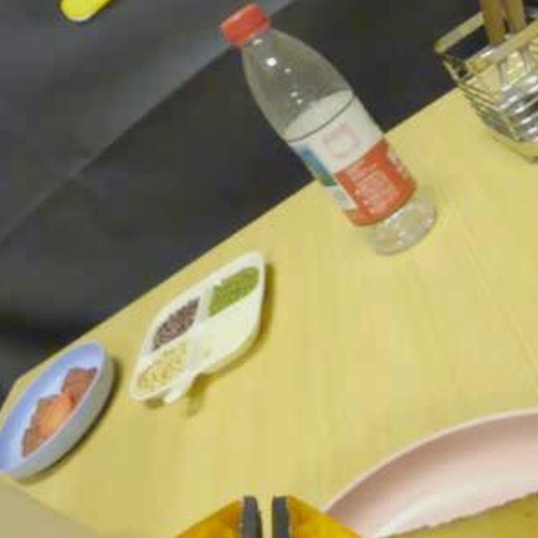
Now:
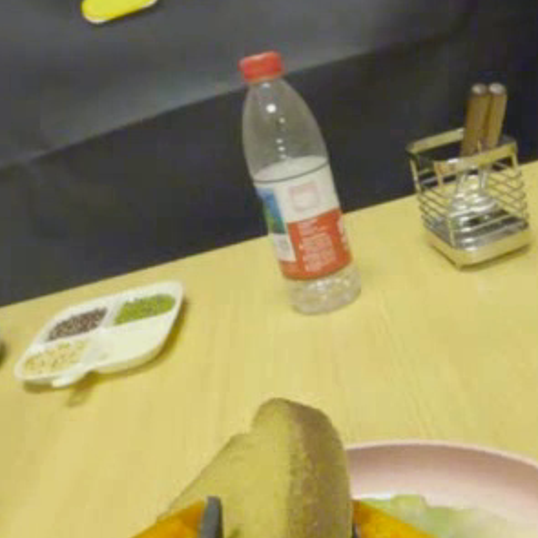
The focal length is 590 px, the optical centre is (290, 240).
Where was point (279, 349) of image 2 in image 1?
[371, 304]
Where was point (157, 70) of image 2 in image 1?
[165, 39]
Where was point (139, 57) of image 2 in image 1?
[142, 34]
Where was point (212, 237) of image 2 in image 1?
[278, 188]
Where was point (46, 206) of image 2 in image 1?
[115, 208]
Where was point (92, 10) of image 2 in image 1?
[74, 9]
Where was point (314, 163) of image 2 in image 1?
[340, 101]
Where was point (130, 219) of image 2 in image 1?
[201, 194]
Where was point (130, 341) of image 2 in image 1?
[227, 331]
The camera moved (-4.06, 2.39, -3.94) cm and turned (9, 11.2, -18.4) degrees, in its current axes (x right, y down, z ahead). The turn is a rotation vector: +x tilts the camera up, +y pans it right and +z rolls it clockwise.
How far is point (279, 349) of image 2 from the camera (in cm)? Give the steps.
In image 1: (371, 304)
Lens distortion: too large to triangulate
Estimated depth ≈ 45.2 cm
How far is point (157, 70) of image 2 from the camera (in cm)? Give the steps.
In image 1: (165, 39)
Lens distortion: too large to triangulate
Estimated depth ≈ 77.3 cm
